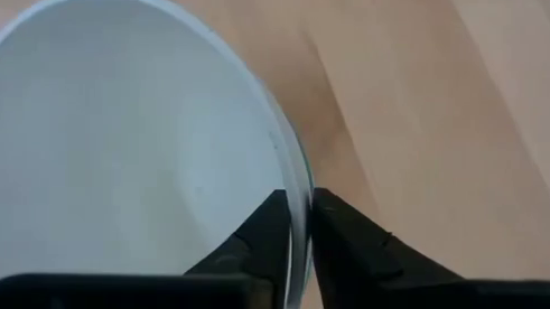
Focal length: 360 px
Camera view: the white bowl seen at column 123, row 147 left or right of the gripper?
Left.
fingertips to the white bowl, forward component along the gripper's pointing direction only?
Approximately 4.9 cm.
